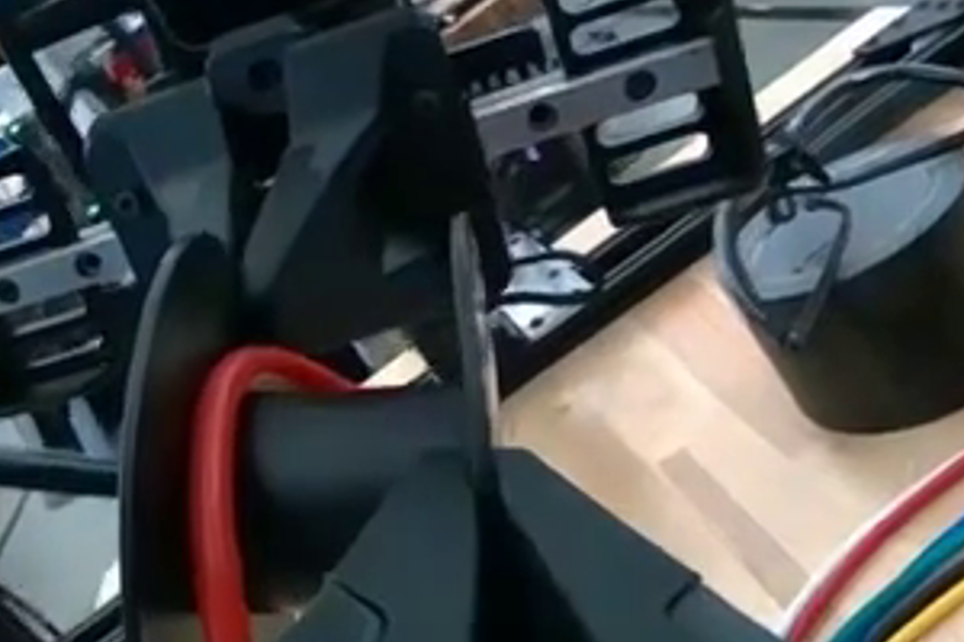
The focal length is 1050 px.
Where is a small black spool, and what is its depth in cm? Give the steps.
Location: (920, 332)
Edges: (833, 193), (943, 414)
Span in pixels = √((943 - 833)² + (414 - 193)²) = 247 px
True span ≈ 9.5 cm
Depth = focal length · true span / span in pixels = 1050 · 9.5 / 247 = 40.4 cm
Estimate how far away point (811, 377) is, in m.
0.419
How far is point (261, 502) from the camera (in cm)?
11.7
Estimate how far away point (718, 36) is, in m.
0.211
